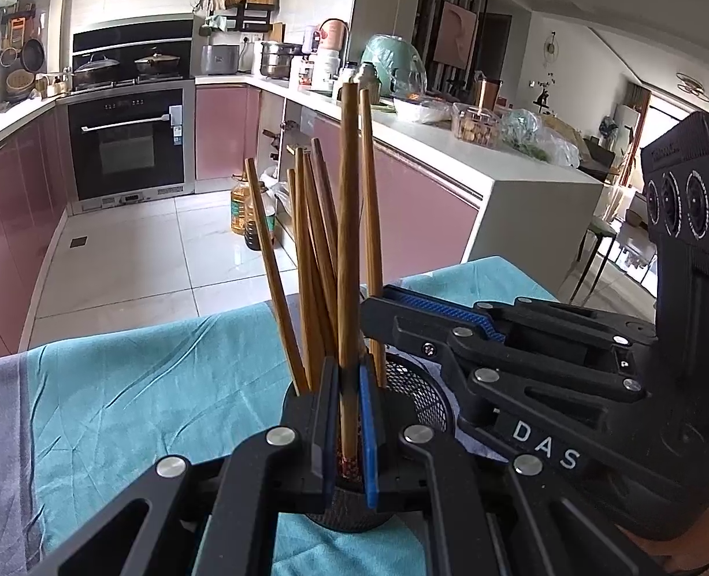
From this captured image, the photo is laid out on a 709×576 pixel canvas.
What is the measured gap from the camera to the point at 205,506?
0.06 meters

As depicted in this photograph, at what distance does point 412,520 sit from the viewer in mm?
208

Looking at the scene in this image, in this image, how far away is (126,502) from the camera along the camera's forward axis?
0.160 ft

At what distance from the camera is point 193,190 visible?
83.86 inches

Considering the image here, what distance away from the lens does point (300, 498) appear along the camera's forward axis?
64 mm

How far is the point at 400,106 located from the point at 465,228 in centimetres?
50.9

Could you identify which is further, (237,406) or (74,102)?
(74,102)

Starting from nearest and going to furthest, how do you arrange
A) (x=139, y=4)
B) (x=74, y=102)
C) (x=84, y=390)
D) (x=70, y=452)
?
(x=70, y=452), (x=84, y=390), (x=74, y=102), (x=139, y=4)

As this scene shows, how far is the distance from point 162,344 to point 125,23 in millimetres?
2508

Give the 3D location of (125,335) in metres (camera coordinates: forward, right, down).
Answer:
(0.276, -0.210, 0.045)

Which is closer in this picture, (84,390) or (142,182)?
(84,390)

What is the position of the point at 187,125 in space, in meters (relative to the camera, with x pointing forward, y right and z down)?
(1.836, -1.017, -0.990)

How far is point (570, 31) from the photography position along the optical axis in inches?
127.03

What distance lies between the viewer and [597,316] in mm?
140

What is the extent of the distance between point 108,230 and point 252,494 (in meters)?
2.16

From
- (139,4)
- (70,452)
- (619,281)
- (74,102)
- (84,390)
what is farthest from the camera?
(619,281)

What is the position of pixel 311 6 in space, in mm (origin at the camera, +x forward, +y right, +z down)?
(1592, -239, -1648)

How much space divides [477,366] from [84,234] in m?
2.19

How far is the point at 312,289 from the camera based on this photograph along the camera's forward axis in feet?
0.45

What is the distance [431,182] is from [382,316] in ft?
2.28

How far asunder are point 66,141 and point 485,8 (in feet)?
13.43

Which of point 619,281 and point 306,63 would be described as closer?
point 306,63

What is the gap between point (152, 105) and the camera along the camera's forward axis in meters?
1.64
